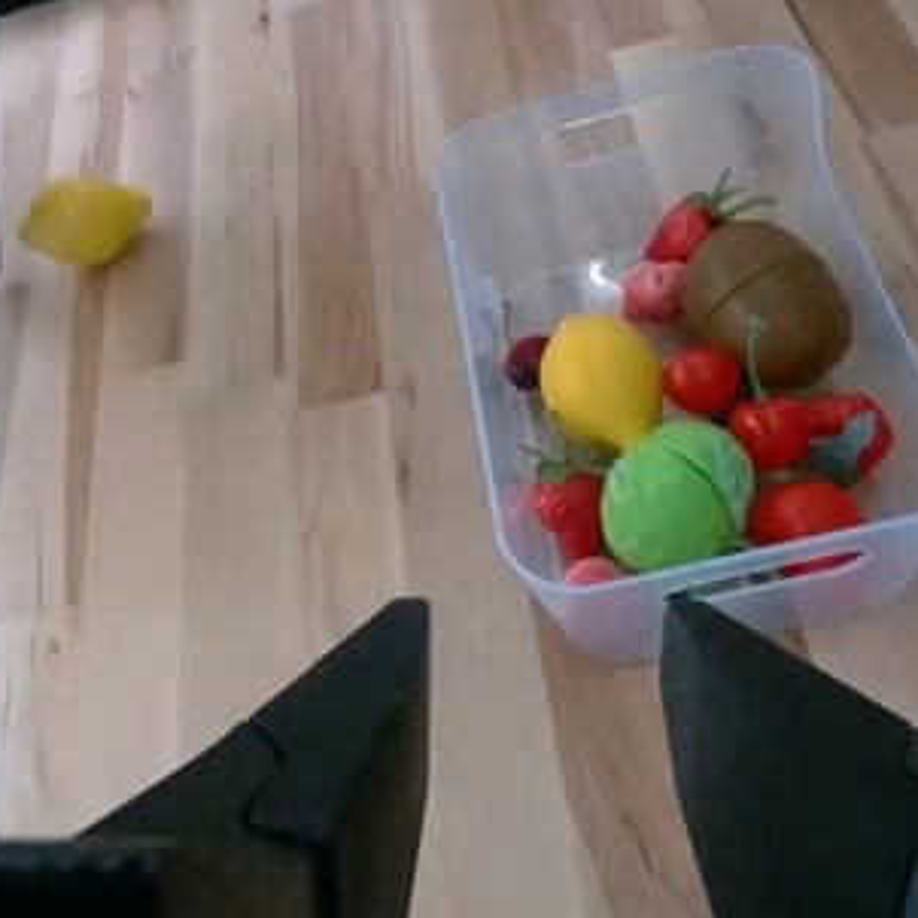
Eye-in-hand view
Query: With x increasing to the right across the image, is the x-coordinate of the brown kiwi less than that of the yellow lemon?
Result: no
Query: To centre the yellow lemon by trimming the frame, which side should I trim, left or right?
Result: left
